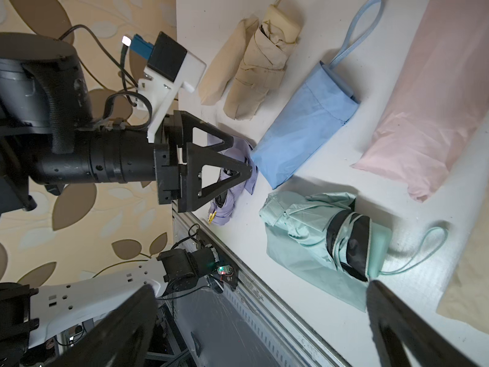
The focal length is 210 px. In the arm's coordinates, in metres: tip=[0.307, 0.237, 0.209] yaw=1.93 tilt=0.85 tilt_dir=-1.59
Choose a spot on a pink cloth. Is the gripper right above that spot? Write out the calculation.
Pink cloth: pixel (473, 38)
Going straight down, the gripper lands at: (388, 204)
Offset right in the image ≈ 0.050 m
Offset up in the image ≈ 0.132 m
Image right, in the arm's axes = (cos(yaw), sin(yaw)) = (cos(1.93), sin(1.93)) = (-0.352, 0.936)
Image up, in the arm's axes = (-sin(yaw), cos(yaw)) = (-0.936, -0.352)
Move = offset right × image right + offset up × image up = 0.050 × (-0.352, 0.936) + 0.132 × (-0.936, -0.352) = (-0.141, 0.000) m
New position = tip + move = (0.307, 0.237) + (-0.141, 0.000) = (0.166, 0.237) m
Distance to move = √((-0.141)² + 0.000²) = 0.141 m
Lined up (within 0.02 m)? 0.141 ≥ 0.02, so no
